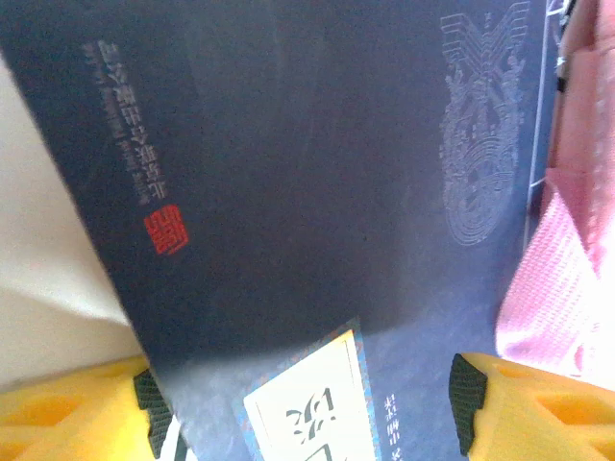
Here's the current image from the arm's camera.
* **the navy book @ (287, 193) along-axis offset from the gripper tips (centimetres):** 0.6
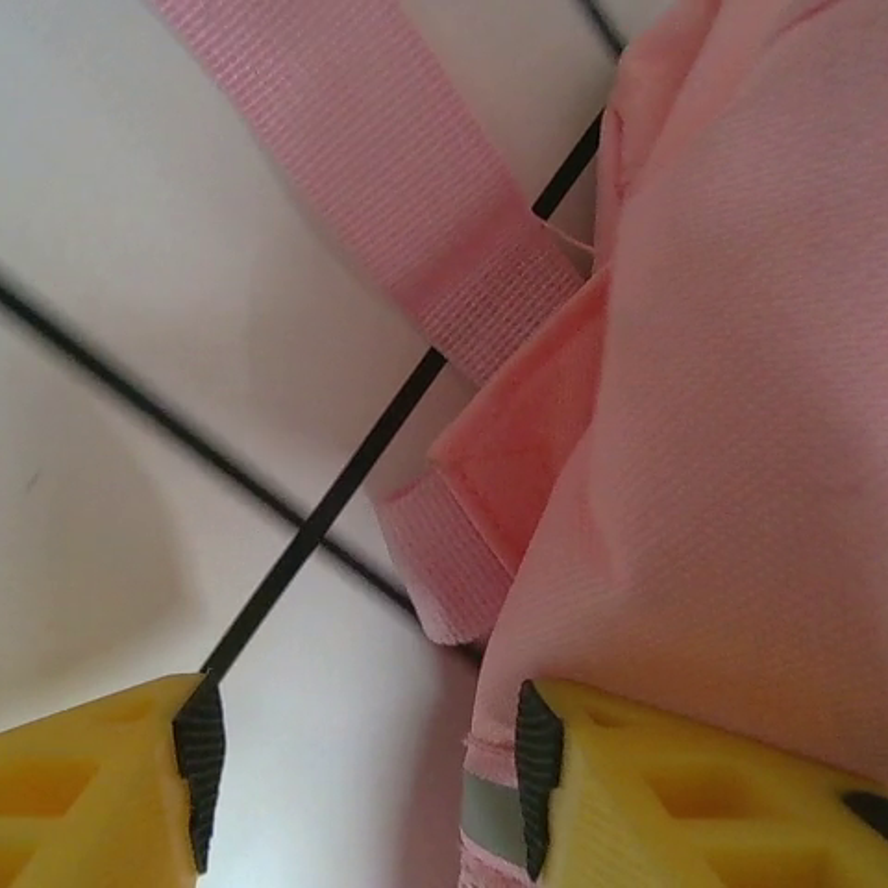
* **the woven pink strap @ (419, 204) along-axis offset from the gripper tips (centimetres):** 5.0
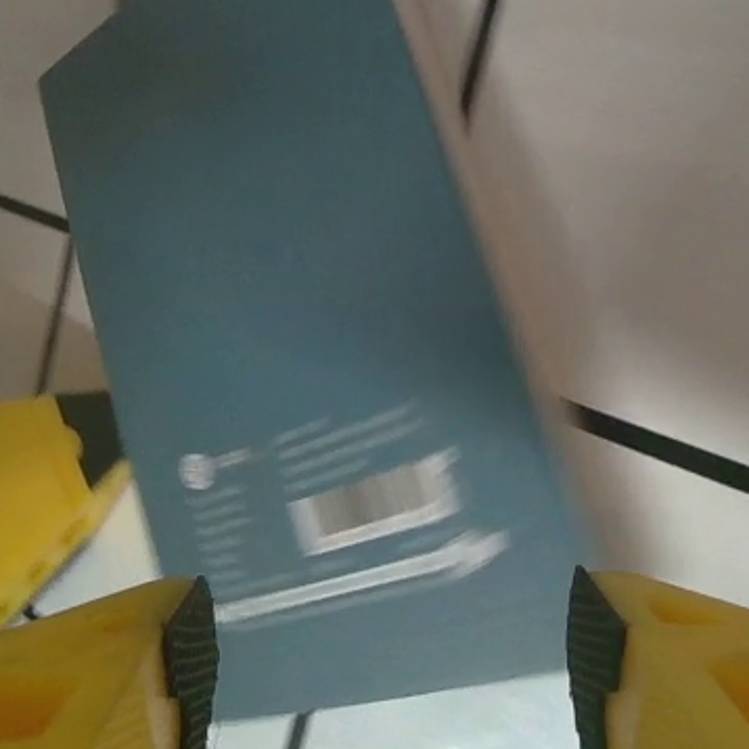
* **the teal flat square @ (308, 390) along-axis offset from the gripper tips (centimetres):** 5.9
